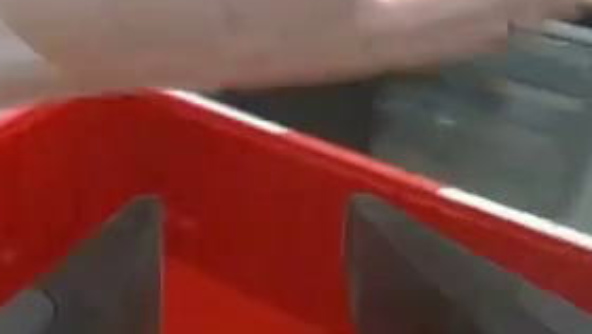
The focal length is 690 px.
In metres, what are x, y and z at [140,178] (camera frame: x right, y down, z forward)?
(-0.162, 0.012, 0.702)

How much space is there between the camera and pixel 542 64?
2749 millimetres

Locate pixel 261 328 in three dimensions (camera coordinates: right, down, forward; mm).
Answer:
(-36, 153, 672)

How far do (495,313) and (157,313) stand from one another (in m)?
0.04

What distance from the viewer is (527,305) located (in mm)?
75

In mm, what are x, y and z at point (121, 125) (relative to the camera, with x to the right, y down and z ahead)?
(-179, -42, 683)

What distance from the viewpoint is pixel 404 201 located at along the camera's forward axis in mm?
578

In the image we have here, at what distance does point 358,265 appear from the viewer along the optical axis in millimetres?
101

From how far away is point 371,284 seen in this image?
0.10 metres

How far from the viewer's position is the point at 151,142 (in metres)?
0.68

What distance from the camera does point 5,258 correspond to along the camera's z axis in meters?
0.64

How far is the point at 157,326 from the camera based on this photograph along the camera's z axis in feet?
0.31

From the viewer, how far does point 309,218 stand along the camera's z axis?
0.63m
